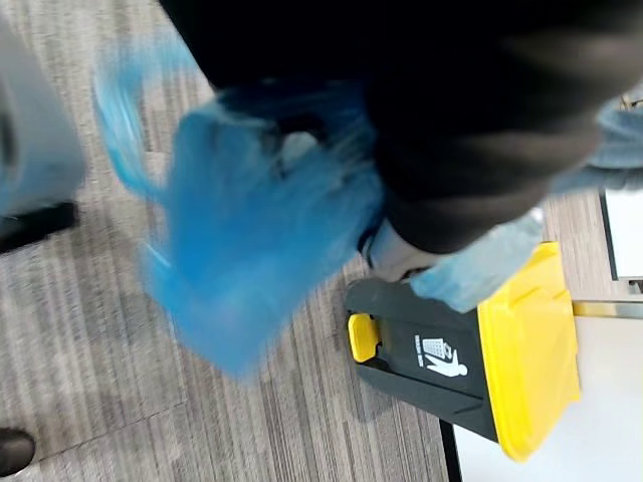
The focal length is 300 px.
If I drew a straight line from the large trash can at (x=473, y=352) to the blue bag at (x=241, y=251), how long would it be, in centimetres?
51.5 centimetres
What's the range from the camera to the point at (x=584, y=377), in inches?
26.8 inches
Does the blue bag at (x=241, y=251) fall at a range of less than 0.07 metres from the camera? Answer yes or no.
no
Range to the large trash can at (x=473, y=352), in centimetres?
51.0 centimetres
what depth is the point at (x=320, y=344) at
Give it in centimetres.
74.2 centimetres
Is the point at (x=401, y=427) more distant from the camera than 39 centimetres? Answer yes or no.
yes
